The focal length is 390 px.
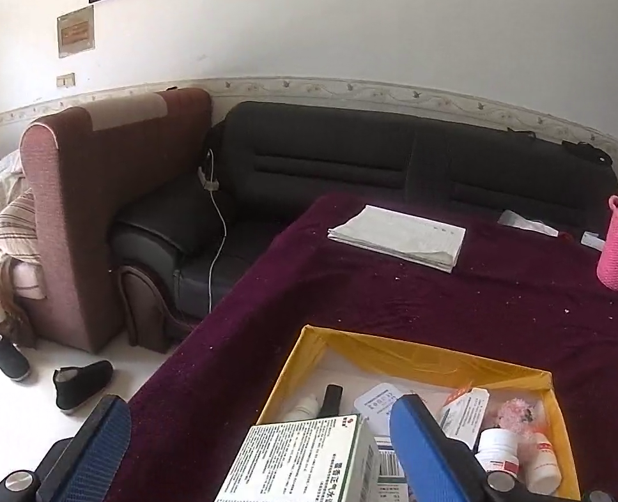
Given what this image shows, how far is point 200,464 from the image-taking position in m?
0.227

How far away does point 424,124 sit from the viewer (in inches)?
59.16

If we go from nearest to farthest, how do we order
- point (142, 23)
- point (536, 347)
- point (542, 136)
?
point (536, 347), point (542, 136), point (142, 23)

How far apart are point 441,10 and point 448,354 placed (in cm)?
166.8

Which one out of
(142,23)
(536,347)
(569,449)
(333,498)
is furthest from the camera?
(142,23)

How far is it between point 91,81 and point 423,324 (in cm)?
230.0

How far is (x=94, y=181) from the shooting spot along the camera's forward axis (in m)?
1.139

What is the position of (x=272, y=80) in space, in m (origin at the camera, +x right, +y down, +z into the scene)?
(-0.149, -0.809, 1.723)

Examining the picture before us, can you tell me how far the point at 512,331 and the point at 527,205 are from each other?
123.0 centimetres

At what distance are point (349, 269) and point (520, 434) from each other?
0.310 metres

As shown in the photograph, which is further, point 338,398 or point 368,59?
point 368,59

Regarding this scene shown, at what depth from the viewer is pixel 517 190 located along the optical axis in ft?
4.664

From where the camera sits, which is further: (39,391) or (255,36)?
(255,36)

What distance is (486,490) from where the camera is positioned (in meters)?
0.065

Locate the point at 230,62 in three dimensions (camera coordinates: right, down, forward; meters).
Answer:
(-0.349, -0.923, 1.726)

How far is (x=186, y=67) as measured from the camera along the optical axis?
1773 mm

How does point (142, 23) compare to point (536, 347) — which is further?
point (142, 23)

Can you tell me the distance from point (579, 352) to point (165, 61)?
2066 millimetres

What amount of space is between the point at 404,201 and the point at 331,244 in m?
0.990

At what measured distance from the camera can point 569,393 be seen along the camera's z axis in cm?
31.2

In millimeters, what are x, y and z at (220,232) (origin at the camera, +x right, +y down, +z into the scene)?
(-322, -69, 1409)

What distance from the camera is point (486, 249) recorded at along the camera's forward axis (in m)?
0.604

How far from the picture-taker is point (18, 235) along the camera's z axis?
1.152 meters
